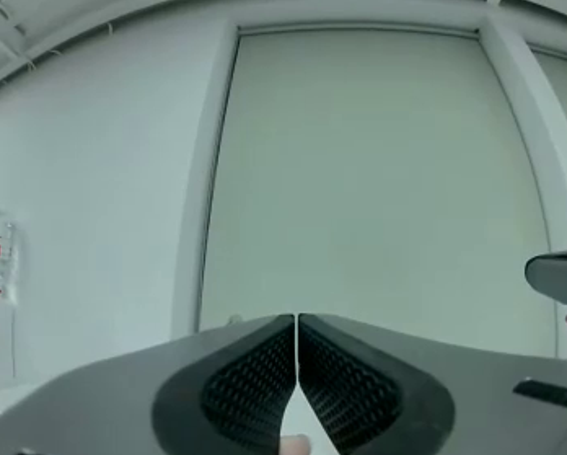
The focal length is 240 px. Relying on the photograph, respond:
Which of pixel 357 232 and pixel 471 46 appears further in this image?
pixel 471 46

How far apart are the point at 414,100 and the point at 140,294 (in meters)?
1.43

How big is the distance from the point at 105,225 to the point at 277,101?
3.085 feet

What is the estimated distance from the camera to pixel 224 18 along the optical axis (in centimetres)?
106.5

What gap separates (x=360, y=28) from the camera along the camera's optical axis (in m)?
1.11

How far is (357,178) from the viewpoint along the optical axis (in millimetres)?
947

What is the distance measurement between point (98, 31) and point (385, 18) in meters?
2.09

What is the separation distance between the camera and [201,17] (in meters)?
1.10

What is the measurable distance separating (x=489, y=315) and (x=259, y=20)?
1890mm

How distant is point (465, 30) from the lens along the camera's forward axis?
99.7 centimetres

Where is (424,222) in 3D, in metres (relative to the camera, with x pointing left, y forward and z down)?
(-0.551, 0.879, -0.008)

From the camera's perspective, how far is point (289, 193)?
973mm

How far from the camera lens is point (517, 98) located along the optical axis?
0.85 meters

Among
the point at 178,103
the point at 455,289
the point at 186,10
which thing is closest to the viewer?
the point at 455,289

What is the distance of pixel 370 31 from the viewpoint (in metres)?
1.10

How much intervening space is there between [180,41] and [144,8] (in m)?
0.63

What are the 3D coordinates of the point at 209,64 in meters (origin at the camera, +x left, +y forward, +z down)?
(0.369, 0.998, -0.765)

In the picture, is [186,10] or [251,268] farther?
[186,10]

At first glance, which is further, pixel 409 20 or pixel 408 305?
pixel 409 20

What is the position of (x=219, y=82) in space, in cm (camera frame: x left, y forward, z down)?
(32.7, 106.0, -69.9)

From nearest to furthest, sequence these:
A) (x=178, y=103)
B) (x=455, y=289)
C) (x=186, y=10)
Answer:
(x=455, y=289), (x=178, y=103), (x=186, y=10)

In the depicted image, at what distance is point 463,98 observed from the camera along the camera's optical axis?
0.95 meters

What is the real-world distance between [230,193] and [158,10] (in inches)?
57.95
